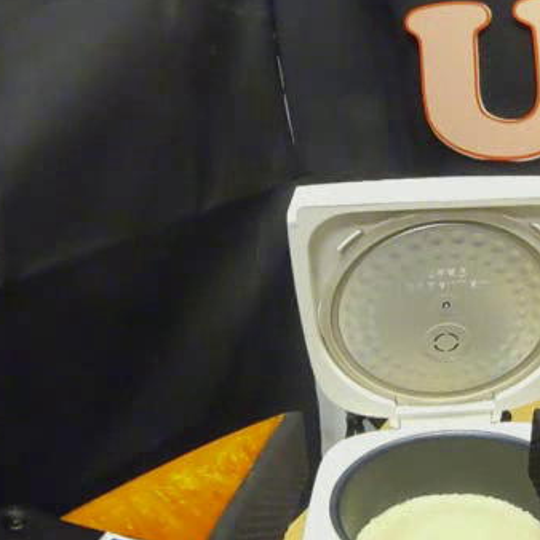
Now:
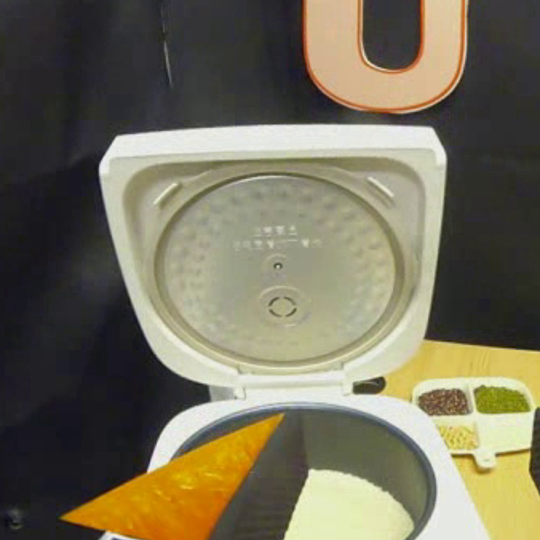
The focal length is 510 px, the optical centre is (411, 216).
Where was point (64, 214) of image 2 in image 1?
[199, 259]
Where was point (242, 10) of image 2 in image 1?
[358, 62]
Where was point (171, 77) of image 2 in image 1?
[293, 128]
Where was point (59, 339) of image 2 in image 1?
[189, 375]
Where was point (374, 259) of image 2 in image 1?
[533, 297]
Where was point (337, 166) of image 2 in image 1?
[505, 214]
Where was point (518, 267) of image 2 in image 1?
out of view
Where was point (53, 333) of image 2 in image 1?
[183, 369]
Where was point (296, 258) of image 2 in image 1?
[463, 297]
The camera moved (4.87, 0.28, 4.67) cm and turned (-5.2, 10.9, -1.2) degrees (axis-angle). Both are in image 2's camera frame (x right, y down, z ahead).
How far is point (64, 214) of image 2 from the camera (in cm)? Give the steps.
Same point in image 1: (199, 259)
Lens distortion: too large to triangulate
Estimated depth ≈ 70.3 cm
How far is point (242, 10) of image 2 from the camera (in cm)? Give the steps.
Same point in image 1: (358, 62)
Lens distortion: too large to triangulate
Estimated depth ≈ 85.4 cm
